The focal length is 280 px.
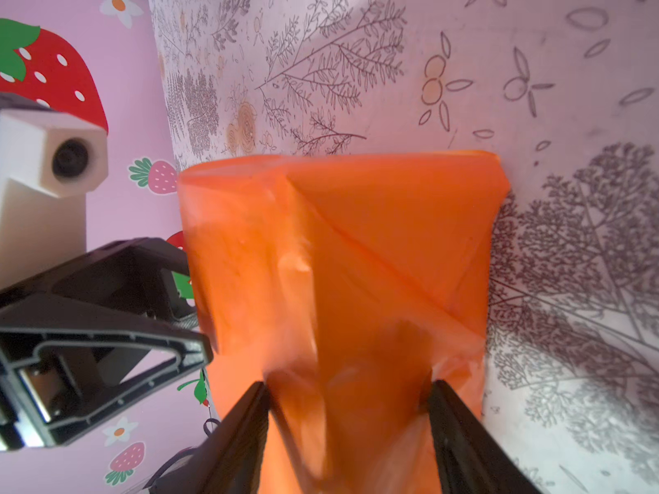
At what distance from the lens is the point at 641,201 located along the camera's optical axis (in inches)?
2.65

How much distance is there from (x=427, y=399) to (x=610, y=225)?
0.073 meters

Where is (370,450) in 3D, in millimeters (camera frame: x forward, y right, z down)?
(80, 12, 55)

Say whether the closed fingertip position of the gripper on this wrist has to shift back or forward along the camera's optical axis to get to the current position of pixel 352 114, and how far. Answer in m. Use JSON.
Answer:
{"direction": "forward", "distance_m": 0.052}

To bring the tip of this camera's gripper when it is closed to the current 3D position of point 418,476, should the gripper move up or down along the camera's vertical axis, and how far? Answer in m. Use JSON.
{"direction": "down", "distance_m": 0.023}

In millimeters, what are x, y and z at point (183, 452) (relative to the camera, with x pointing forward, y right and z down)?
(793, -392, 520)

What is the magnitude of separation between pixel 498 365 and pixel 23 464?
893 millimetres

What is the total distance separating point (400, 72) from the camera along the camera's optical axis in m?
0.119

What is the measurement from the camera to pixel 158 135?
59.2 cm

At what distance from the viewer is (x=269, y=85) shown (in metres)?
0.213

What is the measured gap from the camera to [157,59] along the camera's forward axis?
0.563 metres

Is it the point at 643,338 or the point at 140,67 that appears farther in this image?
the point at 140,67

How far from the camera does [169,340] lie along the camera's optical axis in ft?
0.371

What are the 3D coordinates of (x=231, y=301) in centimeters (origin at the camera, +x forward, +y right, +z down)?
(10.5, -3.5, 1.9)

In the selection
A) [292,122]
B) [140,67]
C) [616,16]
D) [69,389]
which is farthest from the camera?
[140,67]

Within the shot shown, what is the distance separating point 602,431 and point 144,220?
71.8 centimetres

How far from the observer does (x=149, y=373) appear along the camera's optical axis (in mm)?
122

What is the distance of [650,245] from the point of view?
0.067 metres

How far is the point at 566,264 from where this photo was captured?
0.272 ft

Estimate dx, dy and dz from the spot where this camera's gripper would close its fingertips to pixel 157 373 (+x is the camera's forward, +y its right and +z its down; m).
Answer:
(0.025, -0.078, -0.001)

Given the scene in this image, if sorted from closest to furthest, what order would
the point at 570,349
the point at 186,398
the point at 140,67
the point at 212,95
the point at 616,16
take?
the point at 616,16, the point at 570,349, the point at 212,95, the point at 140,67, the point at 186,398

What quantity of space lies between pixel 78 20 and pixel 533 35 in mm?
704

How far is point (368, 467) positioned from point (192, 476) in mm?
47

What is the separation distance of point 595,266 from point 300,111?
0.173 metres

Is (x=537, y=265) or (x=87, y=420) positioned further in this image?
(x=87, y=420)

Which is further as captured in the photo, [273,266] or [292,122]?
[292,122]

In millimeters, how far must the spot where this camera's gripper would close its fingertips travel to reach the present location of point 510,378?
64
